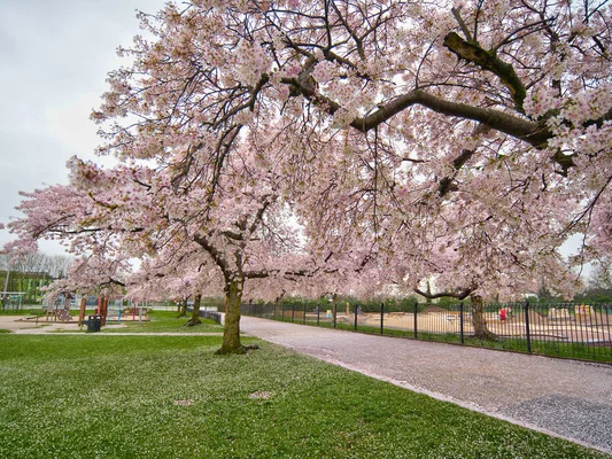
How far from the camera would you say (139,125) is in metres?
4.72

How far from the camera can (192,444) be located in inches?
152

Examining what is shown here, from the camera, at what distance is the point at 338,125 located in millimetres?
3950

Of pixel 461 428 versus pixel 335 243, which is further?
pixel 335 243

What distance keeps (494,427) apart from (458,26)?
5.25 meters

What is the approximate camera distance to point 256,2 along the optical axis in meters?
4.46

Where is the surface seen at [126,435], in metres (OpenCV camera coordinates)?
(-2.14, 2.46, 4.14)

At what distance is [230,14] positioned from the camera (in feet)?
15.5

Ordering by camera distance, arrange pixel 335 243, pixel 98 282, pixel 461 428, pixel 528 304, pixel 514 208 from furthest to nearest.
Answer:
pixel 98 282, pixel 528 304, pixel 335 243, pixel 514 208, pixel 461 428

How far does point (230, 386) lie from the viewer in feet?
21.2

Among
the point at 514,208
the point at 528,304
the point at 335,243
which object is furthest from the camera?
the point at 528,304

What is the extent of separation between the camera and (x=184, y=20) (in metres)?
4.73

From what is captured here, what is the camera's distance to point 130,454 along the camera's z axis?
3630 millimetres

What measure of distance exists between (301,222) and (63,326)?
24.7 meters

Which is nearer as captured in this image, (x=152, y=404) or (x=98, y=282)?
(x=152, y=404)

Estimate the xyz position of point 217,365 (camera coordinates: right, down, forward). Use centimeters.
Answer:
(-224, 346, 873)

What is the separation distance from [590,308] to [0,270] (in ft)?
259

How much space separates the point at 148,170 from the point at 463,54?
3968 millimetres

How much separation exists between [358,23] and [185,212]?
16.2 ft

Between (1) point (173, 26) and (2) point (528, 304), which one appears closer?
(1) point (173, 26)

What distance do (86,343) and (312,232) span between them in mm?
12783

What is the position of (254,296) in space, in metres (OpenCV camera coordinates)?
(-2.52, 3.29, 16.78)

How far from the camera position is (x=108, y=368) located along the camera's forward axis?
867 cm
